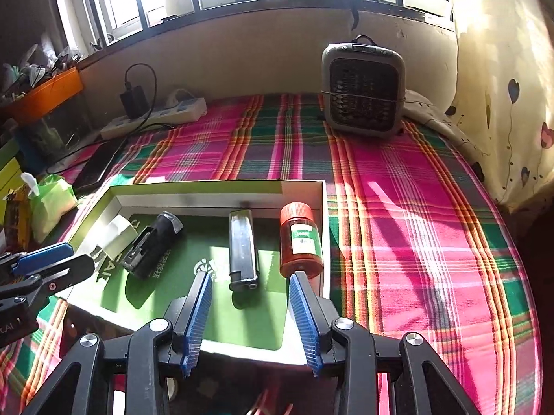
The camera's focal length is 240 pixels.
If someone dragged the red bottle at (301, 241) to the grey fan heater at (362, 91), would that drag bring the object closer to the camera or farther from it?
farther
For grasp planning: is the width of the lighter at (242, 248) less than 0.009 metres?
no
Using the wrist camera's axes, express the position of the lighter at (242, 248) relative to the grey fan heater at (362, 91) as left/right, up/down and forward/back distances. Round it.
left by 0.16 metres, down by 0.19 metres, back by 0.07 metres
Up or down in the image: which way must the red bottle at (301, 241) move to reach the grey fan heater at (362, 91)?
up
